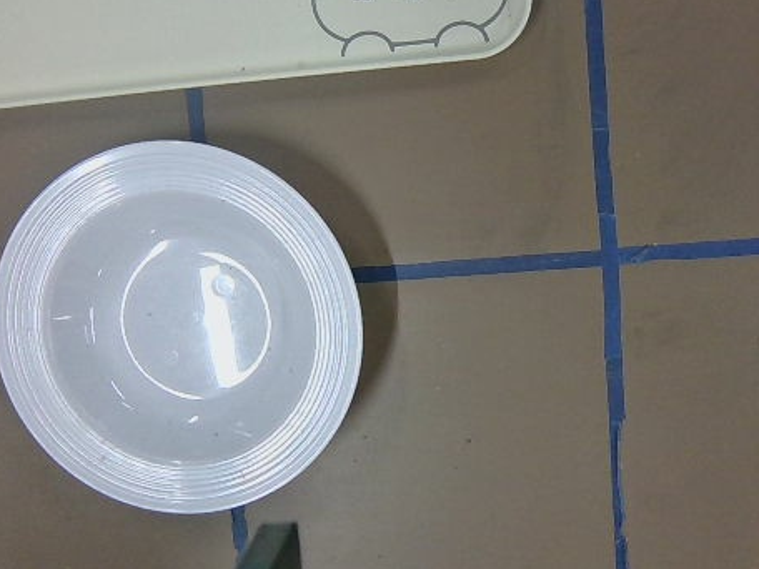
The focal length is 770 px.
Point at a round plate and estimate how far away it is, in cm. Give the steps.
Position in the image: (180, 338)
Edge pixels: (178, 142), (178, 511)
Size in pixels = 511 − 142 = 369 px
True size ≈ 22.1 cm
Depth = focal length × true size / size in pixels = 770 × 22.1 / 369 = 46.1 cm
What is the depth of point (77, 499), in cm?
50.7
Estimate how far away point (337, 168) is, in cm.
47.1
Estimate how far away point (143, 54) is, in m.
0.47
